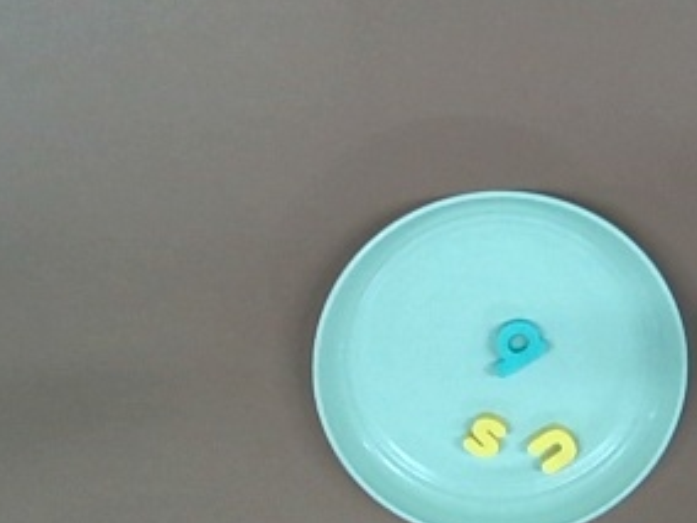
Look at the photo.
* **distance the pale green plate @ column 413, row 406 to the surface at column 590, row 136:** 17.7 cm.
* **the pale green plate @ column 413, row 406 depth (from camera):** 53.0 cm.
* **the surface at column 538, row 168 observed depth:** 48.9 cm.
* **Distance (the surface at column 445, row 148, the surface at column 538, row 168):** 5.0 cm.
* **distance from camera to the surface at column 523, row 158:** 48.9 cm.
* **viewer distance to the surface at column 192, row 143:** 51.2 cm.
